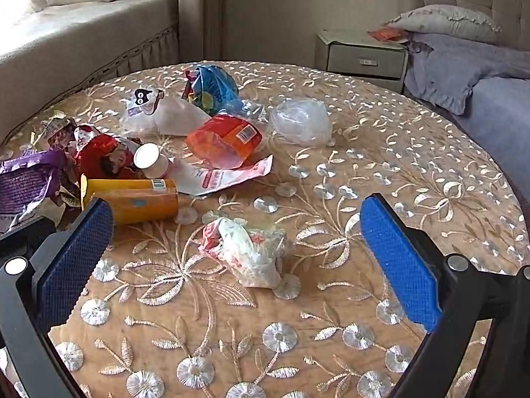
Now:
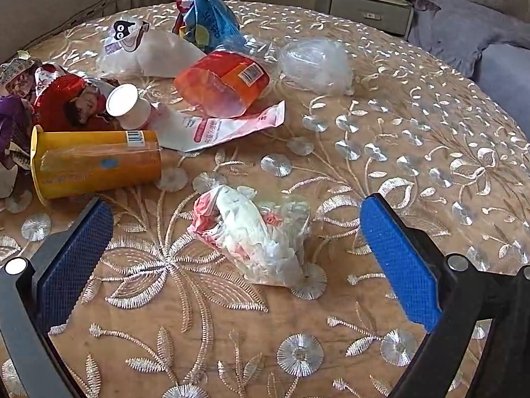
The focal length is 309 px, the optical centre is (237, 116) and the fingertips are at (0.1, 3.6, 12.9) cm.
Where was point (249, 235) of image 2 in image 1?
[240, 248]
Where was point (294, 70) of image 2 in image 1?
[283, 128]
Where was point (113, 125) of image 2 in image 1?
[138, 174]
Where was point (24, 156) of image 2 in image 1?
[70, 196]
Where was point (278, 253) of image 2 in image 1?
[260, 260]
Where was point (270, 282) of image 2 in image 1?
[257, 284]
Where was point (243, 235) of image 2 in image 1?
[237, 249]
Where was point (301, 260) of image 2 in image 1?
[279, 269]
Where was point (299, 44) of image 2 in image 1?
[288, 105]
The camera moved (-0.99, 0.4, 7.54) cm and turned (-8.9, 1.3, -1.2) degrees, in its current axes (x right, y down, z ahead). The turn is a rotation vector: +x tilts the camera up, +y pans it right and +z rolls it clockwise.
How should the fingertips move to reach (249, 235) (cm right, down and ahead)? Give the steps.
Match in image 1: (240, 248)
Lens distortion: too large to triangulate
Depth by eye ≈ 14.7 cm
Right of the camera ≈ 0.6 cm
Down from the camera ≈ 6.0 cm
Offset = (right, down, depth) - fingertips = (0.6, 6.0, 14.7) - (0.1, 3.6, 12.9) = (0.5, 2.4, 1.8) cm
Between the fingers? no
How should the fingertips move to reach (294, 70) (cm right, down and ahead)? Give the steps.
Match in image 1: (283, 128)
Lens distortion: small
With the camera's turn undone = (283, 128) rotated by (8.9, -1.3, 1.2) degrees = (276, 81)
Shift in x = 276 - 294 = -18 px
Pixels from centre = 276 - 237 = 39 px
Depth = (focal length · move right - pixels from centre · move ahead) / shift = (309 · (-0.99) - 39 · 7.54) / (-18) = (-305.91 - 294.06) / (-18) = -599.97 / (-18) = 33.3 cm
Right of the camera ≈ 6.3 cm
Down from the camera ≈ -5.0 cm
Offset = (right, down, depth) - fingertips = (6.3, -5.0, 33.3) - (0.1, 3.6, 12.9) = (6.2, -8.6, 20.4) cm
Between the fingers? no
